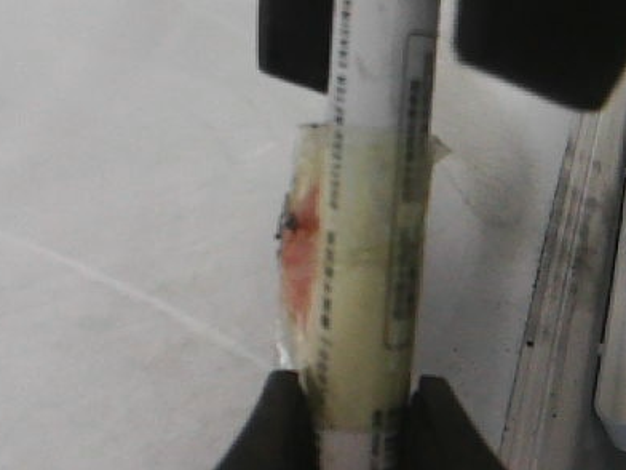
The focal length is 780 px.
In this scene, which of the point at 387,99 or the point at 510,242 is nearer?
the point at 387,99

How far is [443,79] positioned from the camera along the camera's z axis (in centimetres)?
26.8

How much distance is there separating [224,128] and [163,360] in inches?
2.89

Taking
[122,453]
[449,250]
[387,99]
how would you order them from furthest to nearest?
[449,250], [122,453], [387,99]

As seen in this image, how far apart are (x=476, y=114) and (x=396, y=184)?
165mm

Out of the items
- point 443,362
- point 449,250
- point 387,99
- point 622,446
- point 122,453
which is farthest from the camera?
point 622,446

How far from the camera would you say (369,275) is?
11.0 cm

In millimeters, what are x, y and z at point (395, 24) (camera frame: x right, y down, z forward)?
(11, -28, 104)

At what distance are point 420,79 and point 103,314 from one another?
11.5cm

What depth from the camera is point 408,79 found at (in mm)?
106

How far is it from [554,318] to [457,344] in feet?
0.10

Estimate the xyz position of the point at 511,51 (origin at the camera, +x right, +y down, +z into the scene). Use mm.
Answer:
(24, -22, 94)

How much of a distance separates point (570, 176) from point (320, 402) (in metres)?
0.18

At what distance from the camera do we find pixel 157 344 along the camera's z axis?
0.19m

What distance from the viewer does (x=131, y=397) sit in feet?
0.61

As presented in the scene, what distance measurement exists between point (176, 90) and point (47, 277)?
0.07 m

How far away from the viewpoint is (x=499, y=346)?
0.22m

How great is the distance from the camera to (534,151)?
0.861 feet

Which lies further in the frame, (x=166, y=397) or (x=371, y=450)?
(x=166, y=397)

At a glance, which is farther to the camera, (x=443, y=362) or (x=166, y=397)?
(x=443, y=362)

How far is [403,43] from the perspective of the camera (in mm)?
105

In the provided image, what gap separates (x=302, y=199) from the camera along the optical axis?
12.1 cm

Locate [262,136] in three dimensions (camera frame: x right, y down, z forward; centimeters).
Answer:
(-1.5, -2.9, 23.4)
